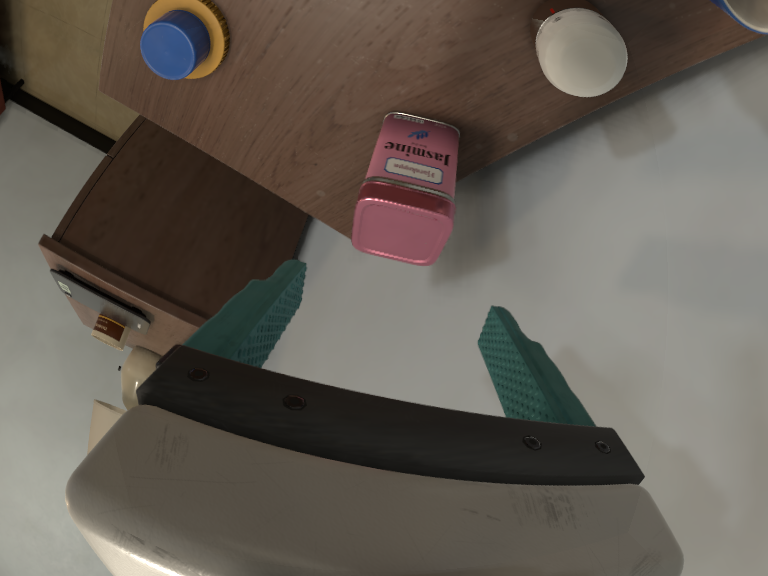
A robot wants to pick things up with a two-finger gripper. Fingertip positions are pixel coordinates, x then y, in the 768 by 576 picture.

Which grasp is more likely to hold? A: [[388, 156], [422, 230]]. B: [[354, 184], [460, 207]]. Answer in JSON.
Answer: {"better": "B", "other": "finger_hits_object"}

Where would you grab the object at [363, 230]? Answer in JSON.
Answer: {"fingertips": [[353, 192], [460, 208]]}

